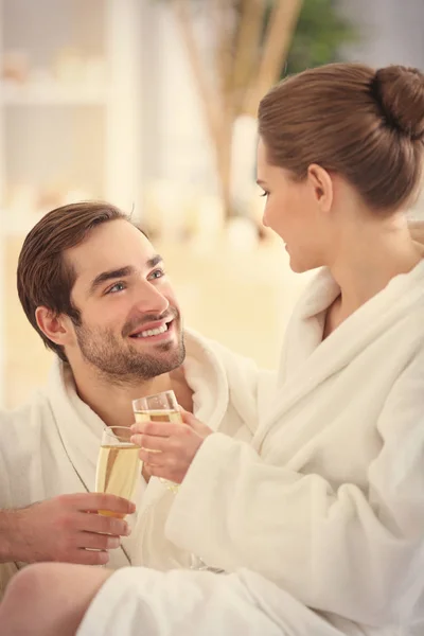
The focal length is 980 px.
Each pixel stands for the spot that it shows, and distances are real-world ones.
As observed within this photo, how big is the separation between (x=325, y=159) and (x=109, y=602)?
802 millimetres

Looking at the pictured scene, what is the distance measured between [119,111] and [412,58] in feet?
6.31

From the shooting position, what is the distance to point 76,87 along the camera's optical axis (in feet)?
17.7

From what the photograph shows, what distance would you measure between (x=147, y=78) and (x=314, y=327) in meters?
4.45

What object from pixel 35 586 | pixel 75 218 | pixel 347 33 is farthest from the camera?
pixel 347 33

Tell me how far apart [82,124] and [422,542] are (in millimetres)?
4393

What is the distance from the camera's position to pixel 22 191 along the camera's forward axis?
532cm

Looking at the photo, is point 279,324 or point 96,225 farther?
point 279,324

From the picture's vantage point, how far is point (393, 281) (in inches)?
64.9

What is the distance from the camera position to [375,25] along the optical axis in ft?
19.7

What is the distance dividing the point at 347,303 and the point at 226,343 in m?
3.00

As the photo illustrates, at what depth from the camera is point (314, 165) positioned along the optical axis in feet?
5.43

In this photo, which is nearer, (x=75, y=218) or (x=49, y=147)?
(x=75, y=218)

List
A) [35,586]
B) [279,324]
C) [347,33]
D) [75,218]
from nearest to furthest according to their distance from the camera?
[35,586] → [75,218] → [279,324] → [347,33]

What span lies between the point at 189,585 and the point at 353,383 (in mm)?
430

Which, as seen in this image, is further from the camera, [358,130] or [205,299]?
[205,299]

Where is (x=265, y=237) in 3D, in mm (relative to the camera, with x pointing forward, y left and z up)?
(4719, -258, 385)

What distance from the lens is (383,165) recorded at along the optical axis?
5.35 feet

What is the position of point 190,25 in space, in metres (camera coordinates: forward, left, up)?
(5.21, 0.12, 1.55)

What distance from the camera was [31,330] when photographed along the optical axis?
17.4 feet

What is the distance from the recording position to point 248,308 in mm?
4734

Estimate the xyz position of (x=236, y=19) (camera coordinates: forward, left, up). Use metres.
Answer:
(5.46, -0.14, 1.66)

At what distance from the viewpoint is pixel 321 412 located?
1.68 m
